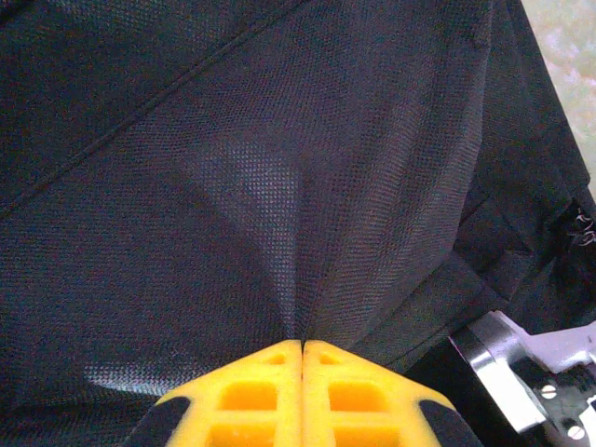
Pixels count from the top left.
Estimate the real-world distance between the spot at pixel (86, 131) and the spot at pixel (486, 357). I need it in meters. The distance is about 0.166 meters.
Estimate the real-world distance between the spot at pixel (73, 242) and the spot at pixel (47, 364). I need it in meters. The distance is about 0.034 meters.
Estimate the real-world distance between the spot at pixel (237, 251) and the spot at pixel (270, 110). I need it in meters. The distance is about 0.043 meters.
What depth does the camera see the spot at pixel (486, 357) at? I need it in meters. Close to 0.146 meters.
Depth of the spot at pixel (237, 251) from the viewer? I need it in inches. It's roughly 4.2 inches from the lens.
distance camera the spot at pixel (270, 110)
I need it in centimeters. 10.9 centimeters from the camera.
